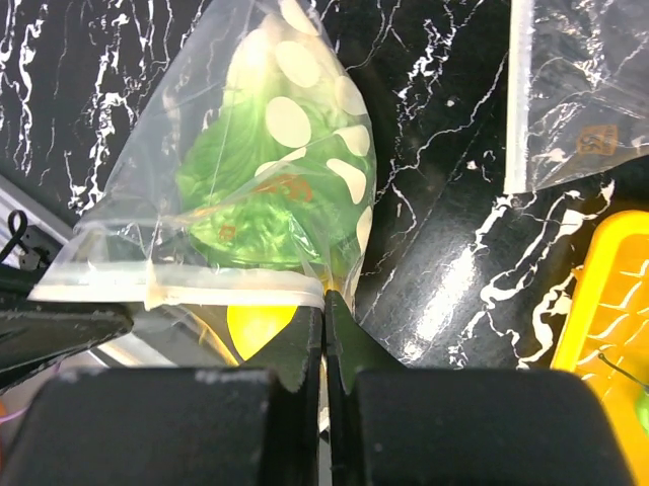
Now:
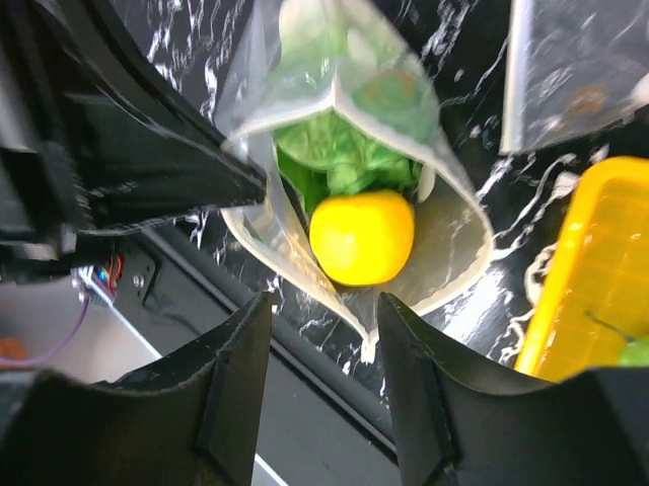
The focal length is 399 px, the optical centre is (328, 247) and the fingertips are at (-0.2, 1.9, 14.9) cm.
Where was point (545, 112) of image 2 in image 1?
[552, 149]
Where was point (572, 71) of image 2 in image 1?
[582, 107]
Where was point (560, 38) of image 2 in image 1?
[565, 66]
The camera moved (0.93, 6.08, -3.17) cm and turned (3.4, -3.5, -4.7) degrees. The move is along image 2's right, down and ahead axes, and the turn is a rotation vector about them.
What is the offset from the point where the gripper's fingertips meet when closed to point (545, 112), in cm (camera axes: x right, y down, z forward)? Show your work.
Match in image 1: (552, 149)
Lens distortion: small
Corrected for the turn = (552, 149) rotated by (-3.4, 3.5, 4.7) degrees = (589, 191)
Parallax in y = 191 - 112 = 79 px
Pixels from centre = 191 - 247 = -56 px
Depth = (focal length * move down - pixels from centre * move ahead) / parallax = (399 * 6.08 - (-56) * (-3.17)) / 79 = (2425.92 - 177.52) / 79 = 2248.4 / 79 = 28.5 cm
Right of the camera ≈ 15.7 cm
Down from the camera ≈ -9.8 cm
From the fingertips = (right, down, depth) - fingertips = (15.7, -9.8, 28.5) - (-0.2, 1.9, 14.9) = (15.9, -11.7, 13.6) cm
Between the fingers? no
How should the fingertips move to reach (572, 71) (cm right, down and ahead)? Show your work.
Match in image 1: (582, 107)
Lens distortion: small
Corrected for the turn = (582, 107) rotated by (-3.4, 3.5, 4.7) degrees = (623, 150)
Parallax in y = 150 - 71 = 79 px
Pixels from centre = 150 - 247 = -97 px
Depth = (focal length * move down - pixels from centre * move ahead) / parallax = (399 * 6.08 - (-97) * (-3.17)) / 79 = (2425.92 - 307.49) / 79 = 2118.43 / 79 = 26.8 cm
Right of the camera ≈ 16.7 cm
Down from the camera ≈ -12.0 cm
From the fingertips = (right, down, depth) - fingertips = (16.7, -12.0, 26.8) - (-0.2, 1.9, 14.9) = (16.9, -13.9, 11.9) cm
Between the fingers? no
